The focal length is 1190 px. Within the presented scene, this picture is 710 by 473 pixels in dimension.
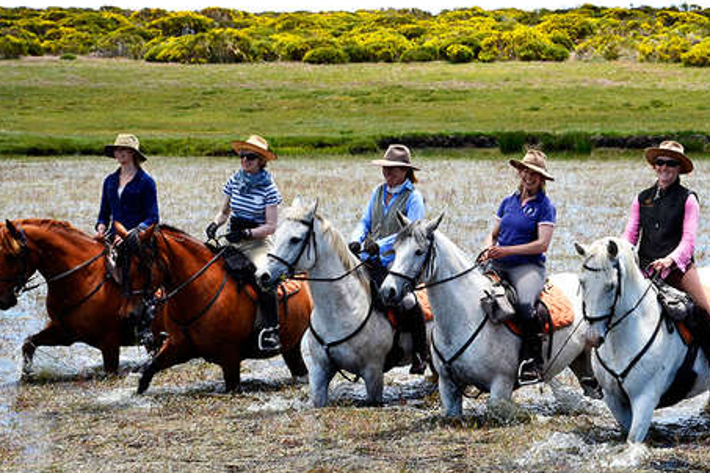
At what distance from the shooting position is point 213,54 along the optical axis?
3032 inches

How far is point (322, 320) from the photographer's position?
10.6 meters

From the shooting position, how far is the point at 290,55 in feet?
253

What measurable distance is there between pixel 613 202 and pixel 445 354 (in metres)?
18.9

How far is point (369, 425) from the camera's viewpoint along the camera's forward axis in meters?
10.3

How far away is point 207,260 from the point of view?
11.7 metres

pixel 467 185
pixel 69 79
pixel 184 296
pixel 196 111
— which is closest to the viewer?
pixel 184 296

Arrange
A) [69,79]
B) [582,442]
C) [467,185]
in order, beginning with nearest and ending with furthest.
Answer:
[582,442] → [467,185] → [69,79]

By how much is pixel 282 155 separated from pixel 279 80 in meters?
24.5

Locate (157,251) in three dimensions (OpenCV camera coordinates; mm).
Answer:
(-1856, 139, 11231)

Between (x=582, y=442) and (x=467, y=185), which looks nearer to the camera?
(x=582, y=442)

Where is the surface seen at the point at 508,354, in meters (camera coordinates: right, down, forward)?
(1.31, 1.01, 10.14)

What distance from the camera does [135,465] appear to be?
9.17 metres

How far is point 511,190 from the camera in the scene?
102 ft

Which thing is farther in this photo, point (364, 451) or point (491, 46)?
point (491, 46)

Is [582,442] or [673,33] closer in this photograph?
[582,442]

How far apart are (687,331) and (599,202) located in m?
18.9

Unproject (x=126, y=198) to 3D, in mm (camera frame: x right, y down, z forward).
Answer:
(-2350, -395, 12275)

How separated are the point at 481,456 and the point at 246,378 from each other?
412 centimetres

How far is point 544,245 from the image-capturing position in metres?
9.96

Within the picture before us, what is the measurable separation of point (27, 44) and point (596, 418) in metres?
74.4

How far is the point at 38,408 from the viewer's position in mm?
11288

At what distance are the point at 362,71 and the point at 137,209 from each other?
5784 cm
